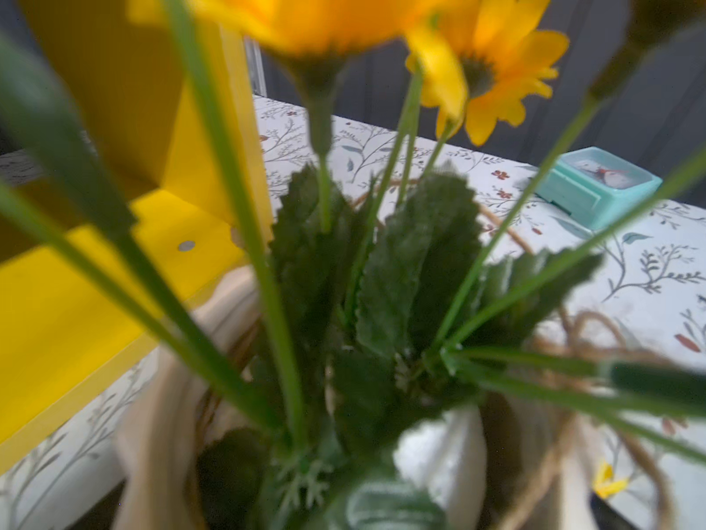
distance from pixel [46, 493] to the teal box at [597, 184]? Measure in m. around 0.341m
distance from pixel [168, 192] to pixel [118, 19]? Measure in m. around 0.100m
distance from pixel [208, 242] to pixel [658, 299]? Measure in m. around 0.283m
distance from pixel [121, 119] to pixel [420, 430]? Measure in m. around 0.257m
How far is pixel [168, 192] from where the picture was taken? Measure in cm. around 22.3cm
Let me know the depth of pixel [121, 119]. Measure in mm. around 203mm
